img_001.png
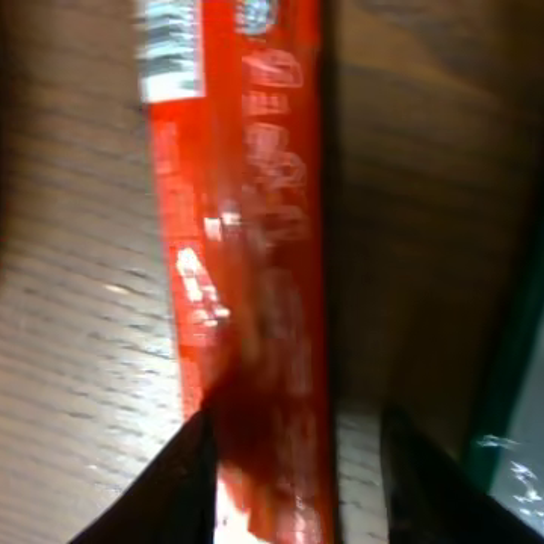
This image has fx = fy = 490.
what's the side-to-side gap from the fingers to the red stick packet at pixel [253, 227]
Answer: left 6mm
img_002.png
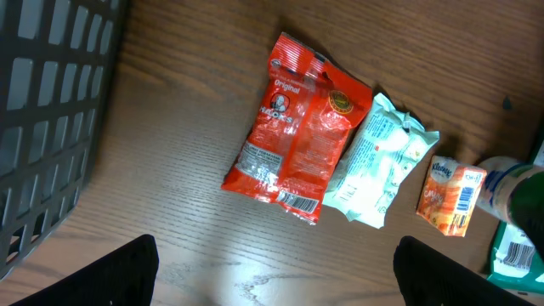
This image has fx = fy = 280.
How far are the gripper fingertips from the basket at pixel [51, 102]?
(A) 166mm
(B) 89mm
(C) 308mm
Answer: (A)
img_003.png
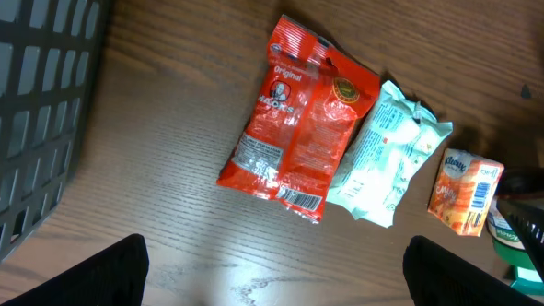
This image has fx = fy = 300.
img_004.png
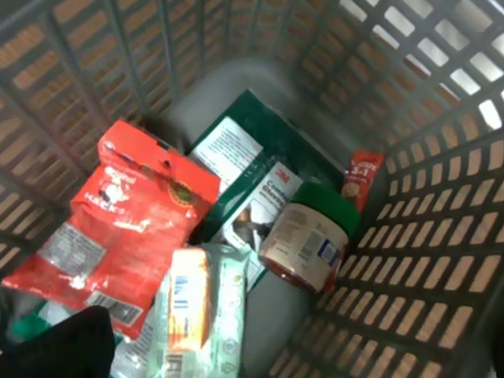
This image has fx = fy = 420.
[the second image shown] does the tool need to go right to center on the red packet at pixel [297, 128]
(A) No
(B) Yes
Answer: (B)
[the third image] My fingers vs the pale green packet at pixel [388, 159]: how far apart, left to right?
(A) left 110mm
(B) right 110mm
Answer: (B)
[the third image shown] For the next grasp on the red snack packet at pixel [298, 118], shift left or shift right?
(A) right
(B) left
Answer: (A)
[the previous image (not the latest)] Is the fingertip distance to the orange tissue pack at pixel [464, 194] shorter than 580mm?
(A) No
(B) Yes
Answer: (B)
